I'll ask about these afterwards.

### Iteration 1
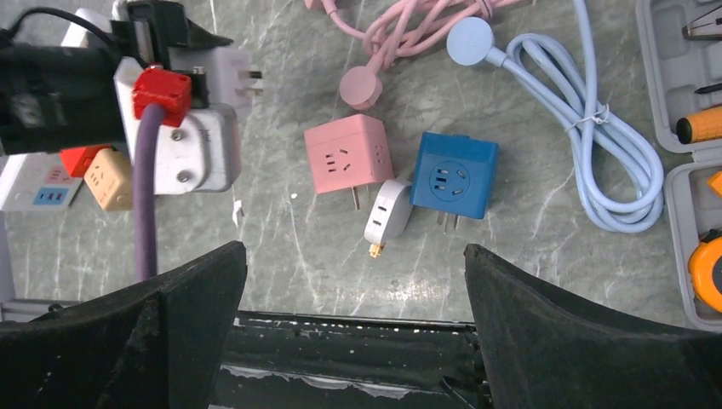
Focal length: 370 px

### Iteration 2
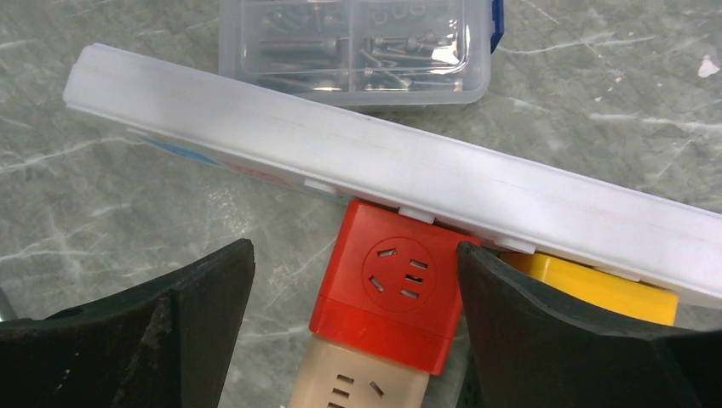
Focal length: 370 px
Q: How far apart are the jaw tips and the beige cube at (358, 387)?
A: 63mm
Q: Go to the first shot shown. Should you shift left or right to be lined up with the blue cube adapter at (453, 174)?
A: right
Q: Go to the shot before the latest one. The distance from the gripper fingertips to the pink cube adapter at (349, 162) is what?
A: 175mm
